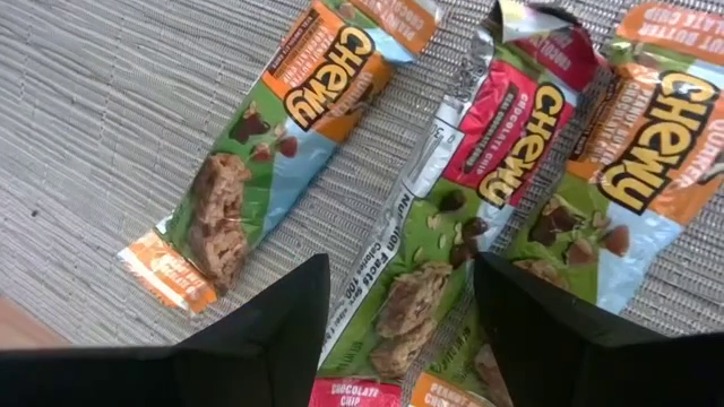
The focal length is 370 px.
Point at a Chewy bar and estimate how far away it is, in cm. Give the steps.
Pixel: (353, 37)
Edges: (240, 106), (319, 169)
Size in the image = √((319 - 240)² + (169 - 106)²) = 101 px
Real size ≈ 3.2 cm
Distance = focal length × real size / size in the image = 370 × 3.2 / 101 = 11.7 cm
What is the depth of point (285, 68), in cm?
11.3
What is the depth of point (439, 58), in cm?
11.3
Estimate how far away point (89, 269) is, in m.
0.177
